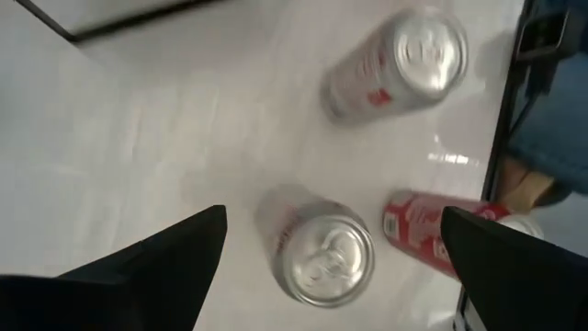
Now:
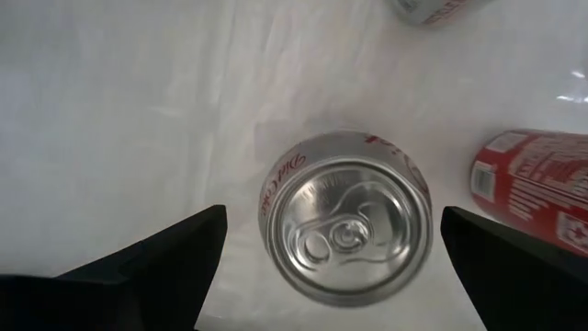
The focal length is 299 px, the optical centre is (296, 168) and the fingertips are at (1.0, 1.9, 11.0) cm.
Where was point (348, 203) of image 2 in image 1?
[330, 243]
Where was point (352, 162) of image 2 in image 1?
[331, 219]
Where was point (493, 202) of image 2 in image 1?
[399, 239]
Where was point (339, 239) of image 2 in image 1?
[327, 265]
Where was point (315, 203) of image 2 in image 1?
[312, 244]
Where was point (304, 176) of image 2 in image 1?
[305, 229]
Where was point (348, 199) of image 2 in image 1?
[330, 240]
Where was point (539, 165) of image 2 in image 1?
[421, 213]
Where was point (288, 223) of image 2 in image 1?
[296, 258]
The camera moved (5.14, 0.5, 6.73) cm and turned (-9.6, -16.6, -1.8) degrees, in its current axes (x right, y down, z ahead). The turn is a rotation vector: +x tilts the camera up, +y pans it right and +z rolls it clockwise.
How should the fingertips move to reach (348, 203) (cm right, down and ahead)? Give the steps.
Same point in image 1: (330, 243)
Lens distortion: small
Corrected for the turn = (330, 243) rotated by (9.6, 16.6, 1.8) degrees = (419, 197)
Parallax in x = 419 − 348 = 71 px
Pixels from centre = 419 − 296 = 123 px
Depth = (focal length × move right − pixels from centre × move ahead) / parallax = (299 × 5.14 − 123 × 6.73) / 71 = (1536.86 − 827.79) / 71 = 709.07 / 71 = 10.0 cm
Right of the camera = (x − centre x) × depth / focal length = (348 − 296) × 10.0 / 299 = 1.7 cm
Down from the camera = (y − centre y) × depth / focal length = (203 − 168) × 10.0 / 299 = 1.2 cm
Offset = (right, down, depth) − fingertips = (1.7, 1.2, 10.0) − (1.0, 1.9, 11.0) = (0.7, -0.7, -1.0) cm
Between the fingers? maybe
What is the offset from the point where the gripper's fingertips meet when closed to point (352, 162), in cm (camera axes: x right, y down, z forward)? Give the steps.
Same point in image 1: (331, 219)
Lens distortion: small
Corrected for the turn = (331, 219) rotated by (9.6, 16.6, 1.8) degrees = (423, 173)
Parallax in x = 423 − 352 = 71 px
Pixels from centre = 423 − 296 = 127 px
Depth = (focal length × move right − pixels from centre × move ahead) / parallax = (299 × 5.14 − 127 × 6.73) / 71 = (1536.86 − 854.71) / 71 = 682.15 / 71 = 9.6 cm
Right of the camera = (x − centre x) × depth / focal length = (352 − 296) × 9.6 / 299 = 1.8 cm
Down from the camera = (y − centre y) × depth / focal length = (162 − 168) × 9.6 / 299 = -0.2 cm
Offset = (right, down, depth) − fingertips = (1.8, -0.2, 9.6) − (1.0, 1.9, 11.0) = (0.8, -2.1, -1.4) cm
Between the fingers? no
